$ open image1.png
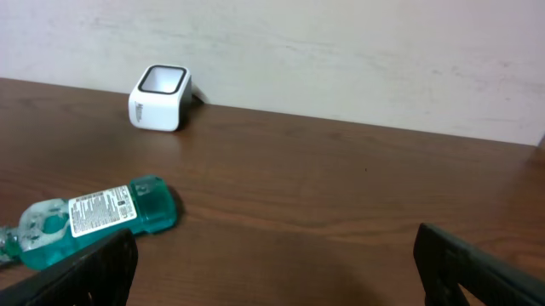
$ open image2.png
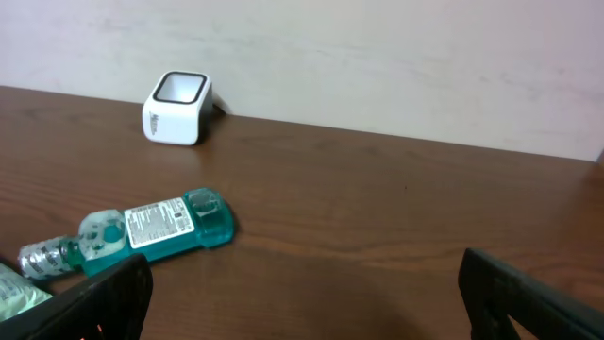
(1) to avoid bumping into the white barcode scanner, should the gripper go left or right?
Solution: right
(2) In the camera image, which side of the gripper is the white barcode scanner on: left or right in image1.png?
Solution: left
